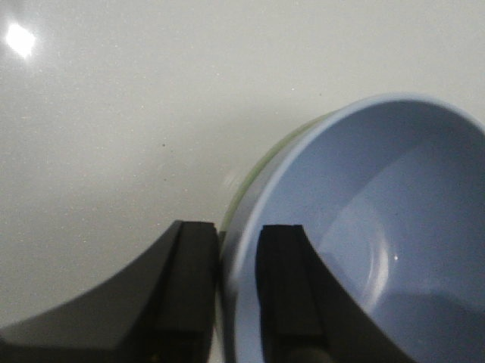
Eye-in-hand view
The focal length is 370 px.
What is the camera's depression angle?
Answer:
84 deg
